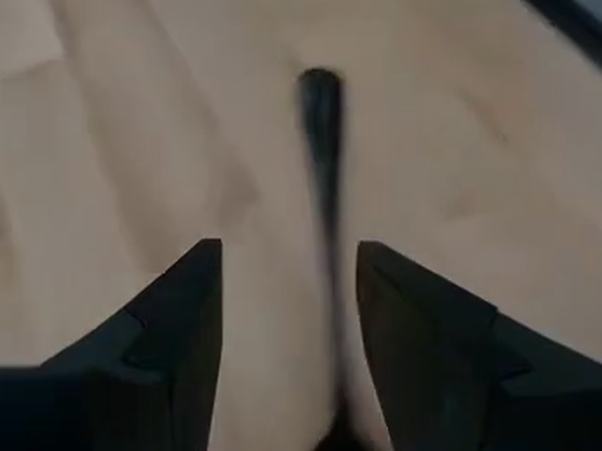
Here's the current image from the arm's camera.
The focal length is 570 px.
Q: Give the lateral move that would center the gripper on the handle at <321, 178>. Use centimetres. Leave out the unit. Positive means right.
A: 1.5
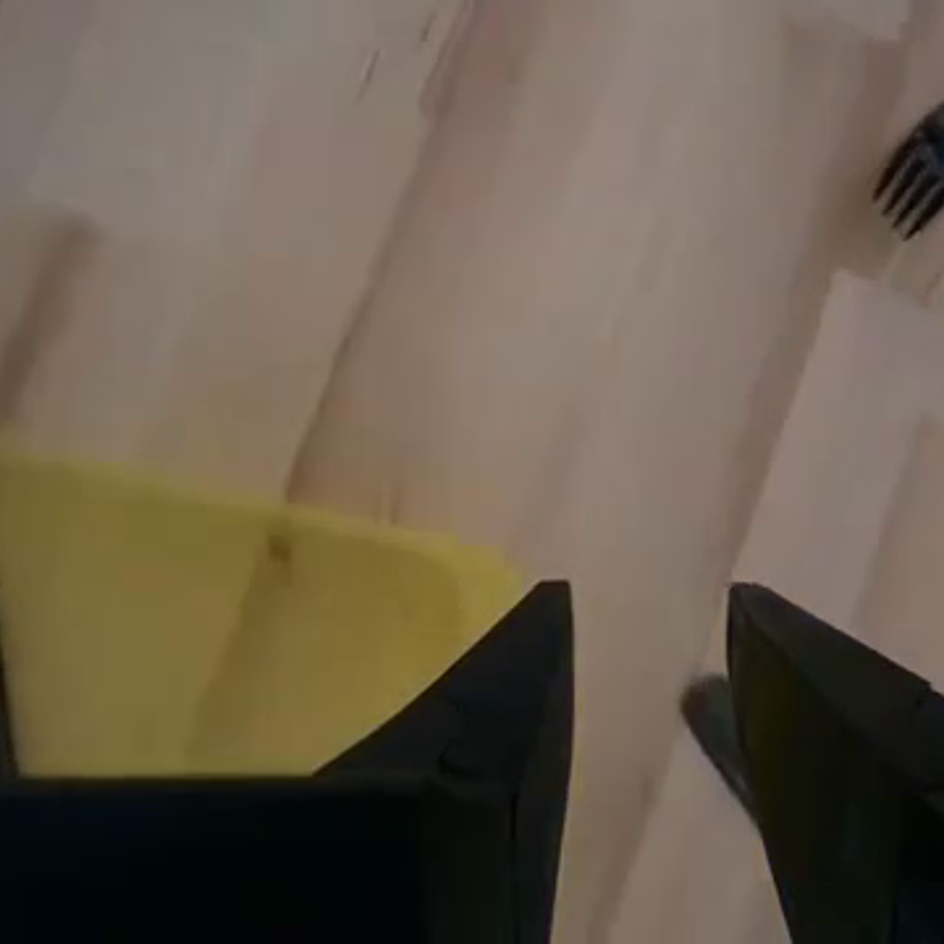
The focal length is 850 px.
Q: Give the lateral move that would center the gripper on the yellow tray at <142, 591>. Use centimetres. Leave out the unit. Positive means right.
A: -13.5
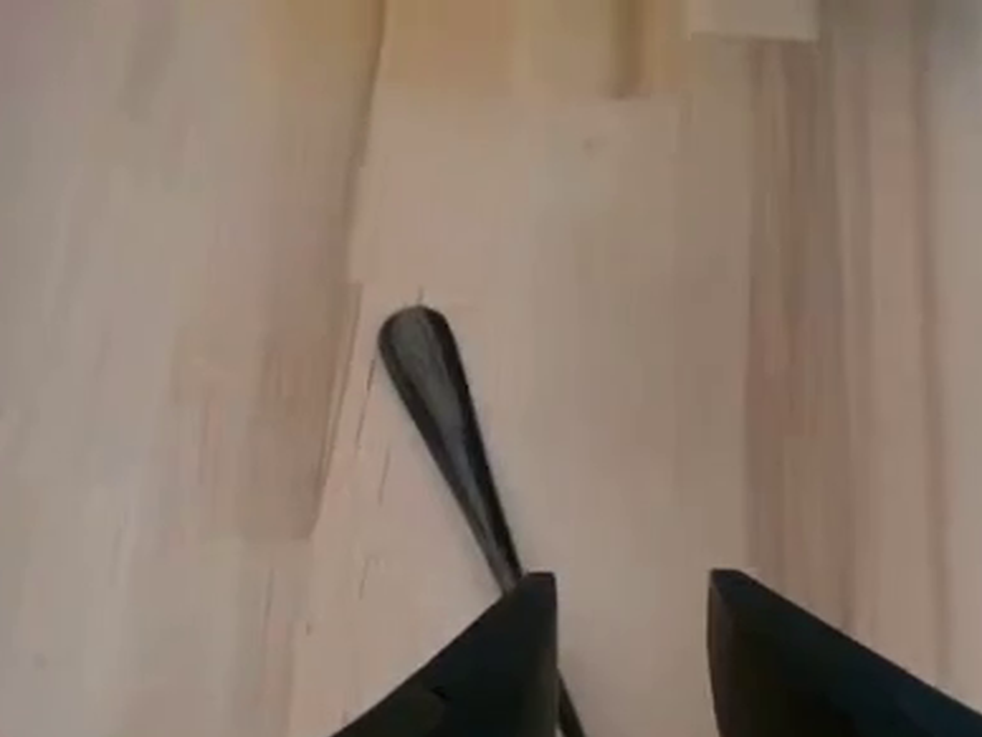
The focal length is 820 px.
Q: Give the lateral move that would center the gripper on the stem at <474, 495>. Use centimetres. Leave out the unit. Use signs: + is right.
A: -3.4
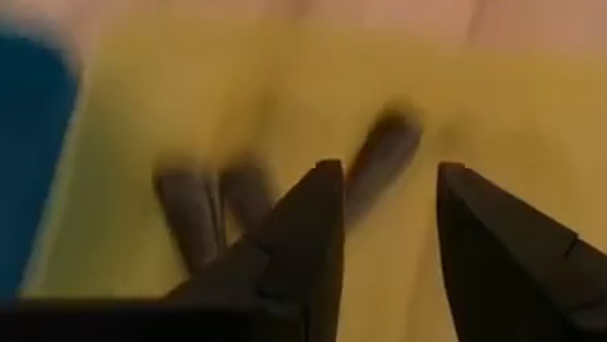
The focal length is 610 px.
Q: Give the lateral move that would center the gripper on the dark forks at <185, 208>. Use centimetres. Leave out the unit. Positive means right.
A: -7.4
